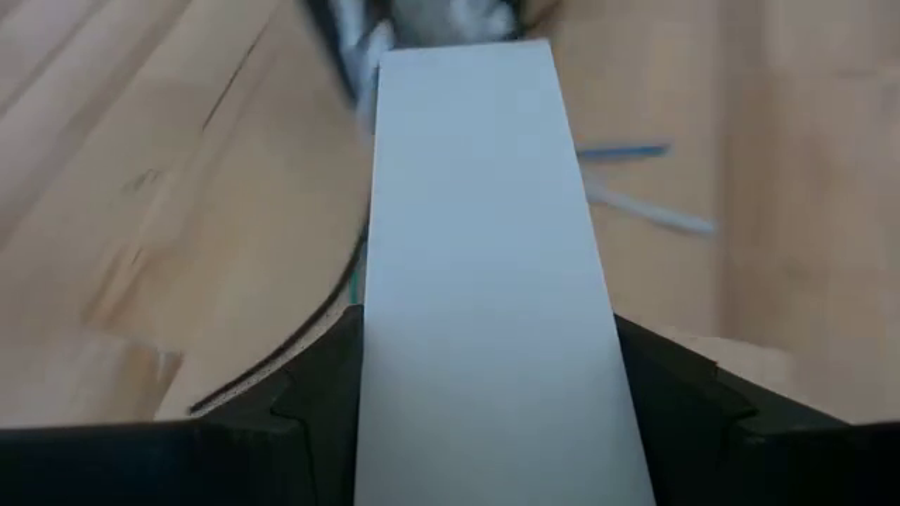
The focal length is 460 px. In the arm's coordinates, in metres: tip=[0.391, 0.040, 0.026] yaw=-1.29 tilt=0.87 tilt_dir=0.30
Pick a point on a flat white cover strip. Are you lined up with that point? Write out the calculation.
Flat white cover strip: pixel (484, 267)
Going straight down, the gripper lands at: (492, 332)
Offset right in the picture ≈ -0.003 m
Offset up in the picture ≈ 0.007 m
Picture right, in the arm's axes = (cos(yaw), sin(yaw)) = (cos(-1.29), sin(-1.29)) = (0.277, -0.961)
Picture up, in the arm's axes = (-sin(yaw), cos(yaw)) = (0.961, 0.277)
Move = offset right · picture right + offset up · picture up = -0.003 · (0.277, -0.961) + 0.007 · (0.961, 0.277) = (0.006, 0.005) m
Target = tip + move = (0.391, 0.040) + (0.006, 0.005) = (0.397, 0.045) m
Distance to move = √(0.006² + 0.005²) = 0.008 m
Lined up (within 0.02 m)? 0.008 < 0.02, so yes
